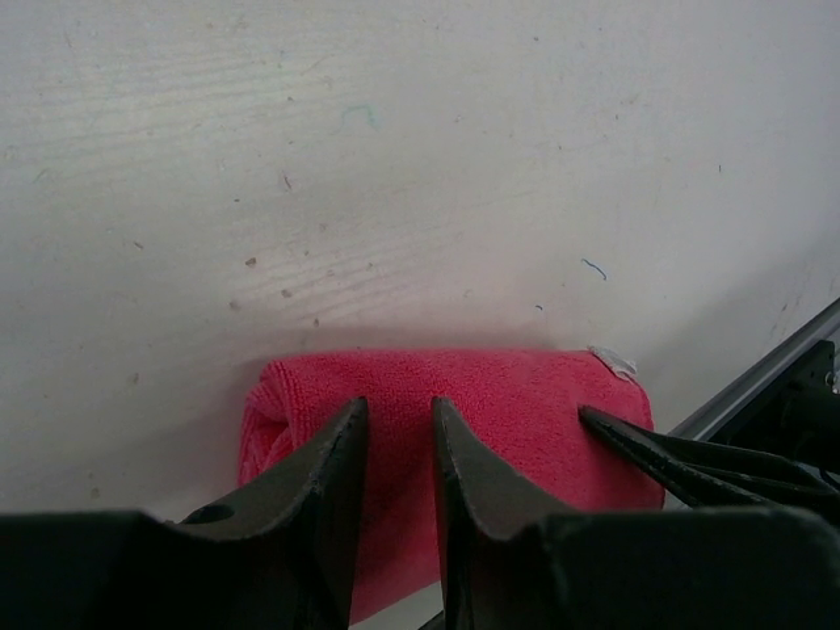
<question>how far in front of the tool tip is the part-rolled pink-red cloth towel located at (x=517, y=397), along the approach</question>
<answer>About 0.016m, forward only.</answer>
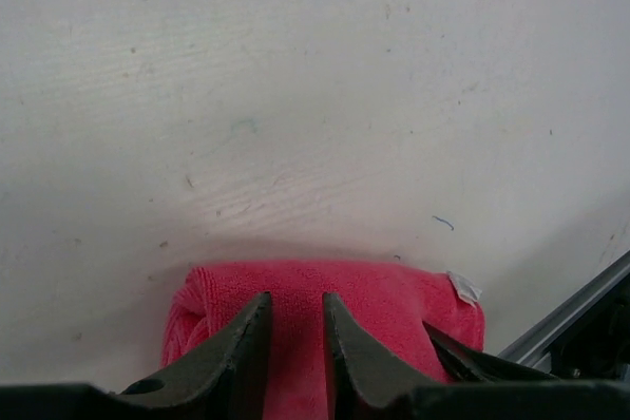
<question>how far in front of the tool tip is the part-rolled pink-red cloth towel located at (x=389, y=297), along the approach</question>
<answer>About 0.013m, forward only.</answer>
